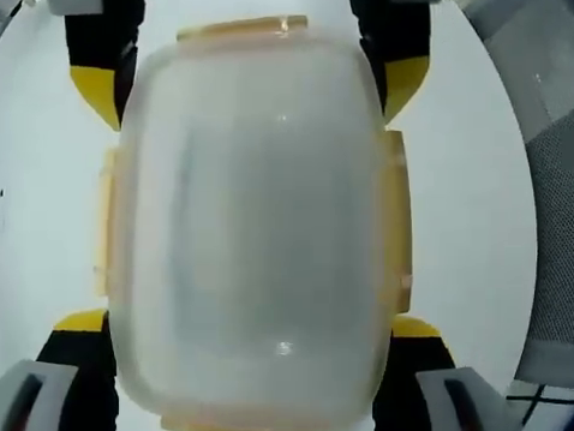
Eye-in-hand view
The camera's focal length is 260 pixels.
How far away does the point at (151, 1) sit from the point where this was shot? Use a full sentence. From the viewpoint of this photo, the point at (151, 1) is 7.4 inches away.
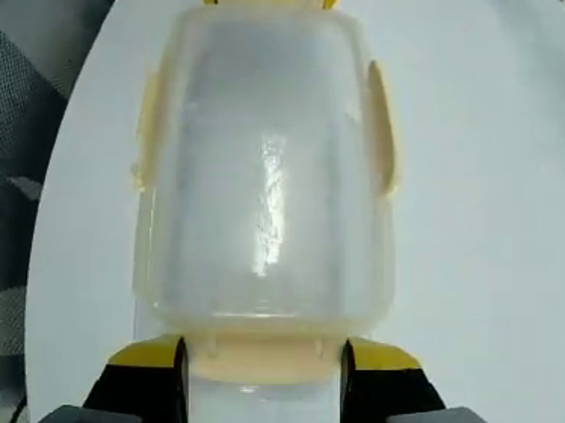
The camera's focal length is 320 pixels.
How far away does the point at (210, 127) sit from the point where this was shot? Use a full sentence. From the viewpoint of this photo, the point at (210, 127) is 7.5 inches away.
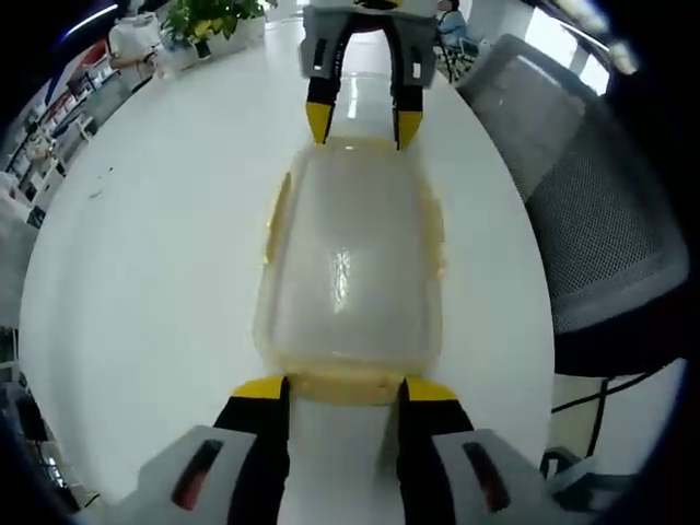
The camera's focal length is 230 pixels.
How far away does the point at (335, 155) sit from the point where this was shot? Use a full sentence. From the viewpoint of this photo, the point at (335, 155) is 7.3 inches away.
